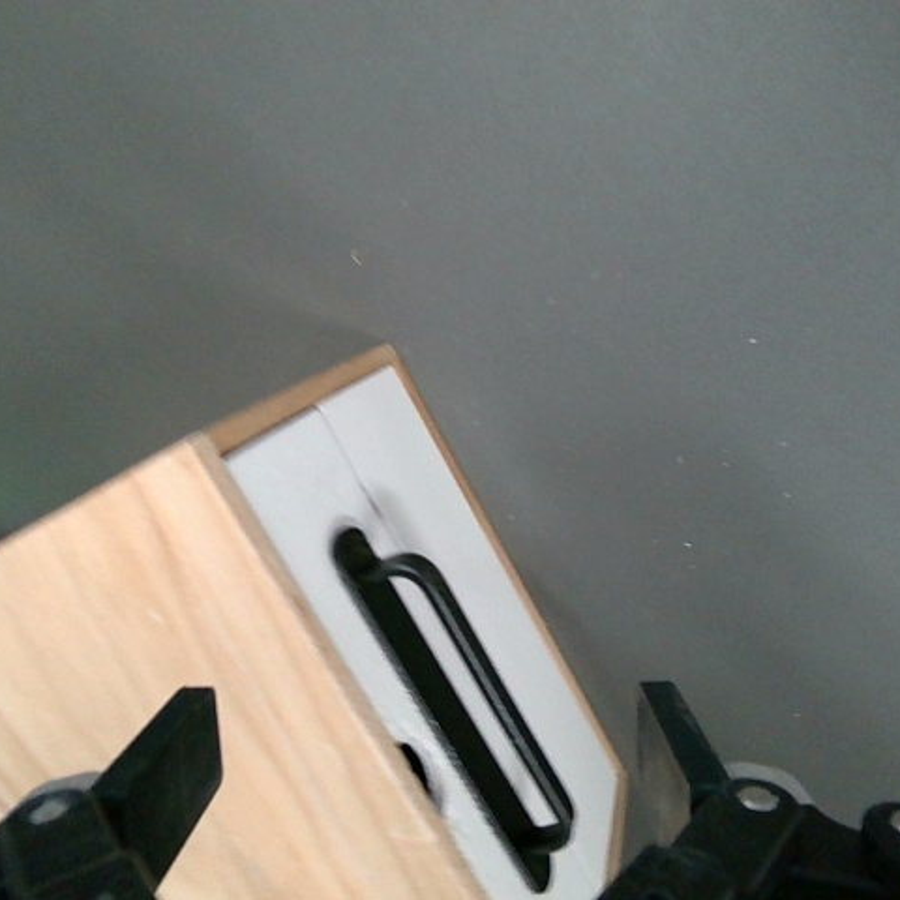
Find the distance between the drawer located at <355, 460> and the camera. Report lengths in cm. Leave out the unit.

36.5

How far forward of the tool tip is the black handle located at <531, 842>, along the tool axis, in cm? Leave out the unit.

17.0

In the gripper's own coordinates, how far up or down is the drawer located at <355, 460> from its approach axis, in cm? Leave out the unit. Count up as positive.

4.3

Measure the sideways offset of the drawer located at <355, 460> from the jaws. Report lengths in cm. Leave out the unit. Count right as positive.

-5.1

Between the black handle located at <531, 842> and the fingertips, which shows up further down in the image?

the black handle located at <531, 842>

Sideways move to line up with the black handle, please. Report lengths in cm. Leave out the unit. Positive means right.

3.6

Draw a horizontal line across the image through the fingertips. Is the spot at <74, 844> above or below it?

below

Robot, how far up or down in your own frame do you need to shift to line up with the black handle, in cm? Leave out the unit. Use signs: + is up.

-13.8

